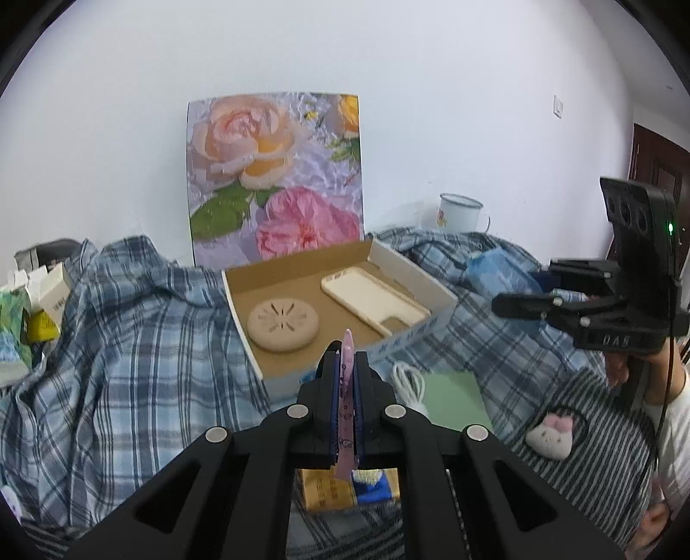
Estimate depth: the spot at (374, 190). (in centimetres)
56.6 centimetres

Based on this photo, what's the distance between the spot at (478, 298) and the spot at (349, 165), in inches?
12.0 inches

